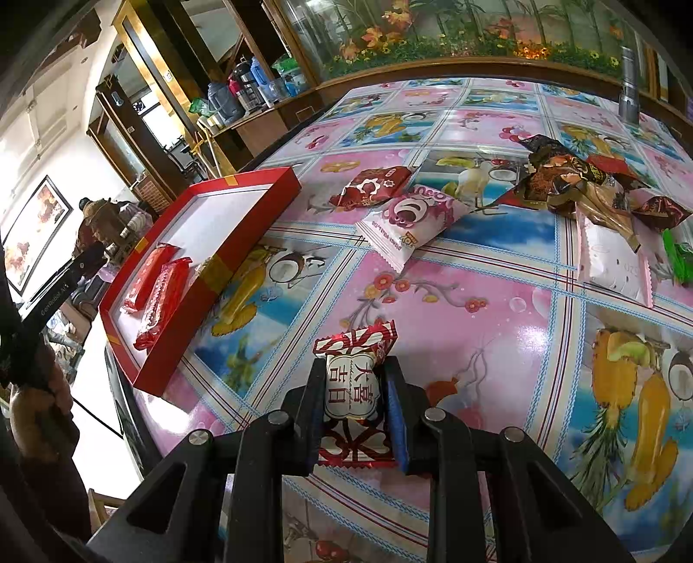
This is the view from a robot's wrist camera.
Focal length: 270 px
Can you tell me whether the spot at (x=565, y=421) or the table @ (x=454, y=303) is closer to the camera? the spot at (x=565, y=421)
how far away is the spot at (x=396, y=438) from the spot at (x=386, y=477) 0.042 m
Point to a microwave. I can't answer that: there isn't a microwave in the photo.
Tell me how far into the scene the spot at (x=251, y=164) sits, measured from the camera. 0.415 m
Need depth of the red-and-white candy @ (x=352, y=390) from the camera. 0.099 m
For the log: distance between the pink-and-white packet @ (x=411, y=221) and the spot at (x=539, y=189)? 0.092 m
